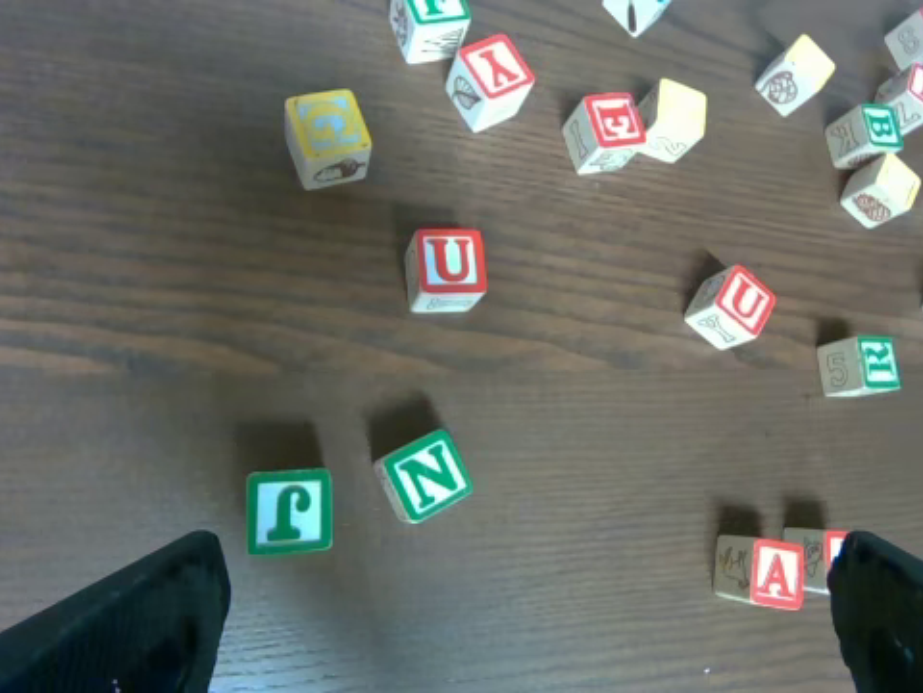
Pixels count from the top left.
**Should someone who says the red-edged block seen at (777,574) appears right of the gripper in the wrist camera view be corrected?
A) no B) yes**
A) no

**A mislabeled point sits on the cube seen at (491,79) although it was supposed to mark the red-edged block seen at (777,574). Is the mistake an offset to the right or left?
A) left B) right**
A) left

